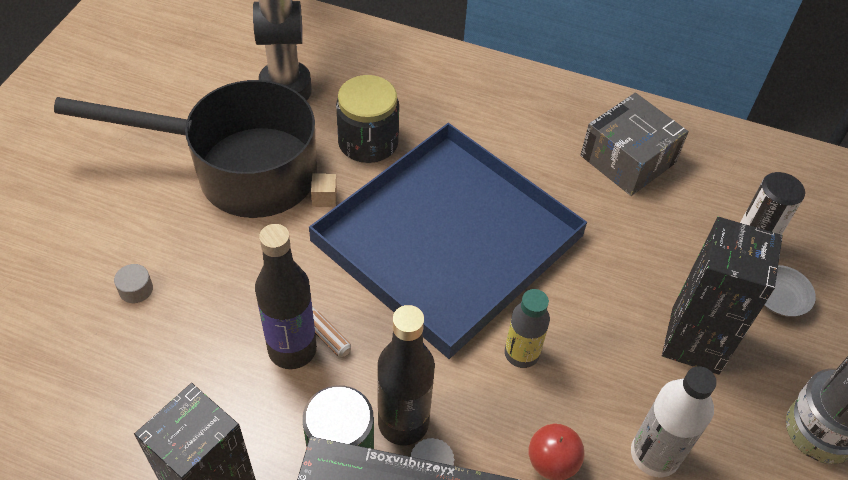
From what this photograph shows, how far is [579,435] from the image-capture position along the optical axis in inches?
41.22

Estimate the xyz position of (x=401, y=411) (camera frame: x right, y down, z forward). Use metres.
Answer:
(-0.024, 0.183, 0.959)

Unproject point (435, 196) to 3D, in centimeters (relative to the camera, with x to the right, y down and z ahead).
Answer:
(1.6, -6.0, 124.7)

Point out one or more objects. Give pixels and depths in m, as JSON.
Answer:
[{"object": "bowl", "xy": [791, 293], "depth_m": 1.172}, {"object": "tray", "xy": [448, 236], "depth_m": 1.207}]

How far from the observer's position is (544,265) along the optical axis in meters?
1.166

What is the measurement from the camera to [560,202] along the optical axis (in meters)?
1.253

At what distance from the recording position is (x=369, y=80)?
1.243 metres

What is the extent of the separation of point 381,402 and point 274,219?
0.354 m

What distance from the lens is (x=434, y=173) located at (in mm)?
1271

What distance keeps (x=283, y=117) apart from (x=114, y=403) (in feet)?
1.520

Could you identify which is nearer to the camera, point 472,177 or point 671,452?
point 671,452

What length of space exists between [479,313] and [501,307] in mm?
29

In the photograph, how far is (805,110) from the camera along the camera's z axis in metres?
2.584

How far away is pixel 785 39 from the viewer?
2764mm

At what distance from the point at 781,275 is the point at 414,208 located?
49.4 centimetres

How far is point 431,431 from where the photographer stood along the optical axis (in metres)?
1.043

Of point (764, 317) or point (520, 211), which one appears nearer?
point (764, 317)

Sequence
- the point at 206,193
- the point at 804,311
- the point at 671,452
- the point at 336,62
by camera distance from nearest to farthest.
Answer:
the point at 671,452, the point at 804,311, the point at 206,193, the point at 336,62
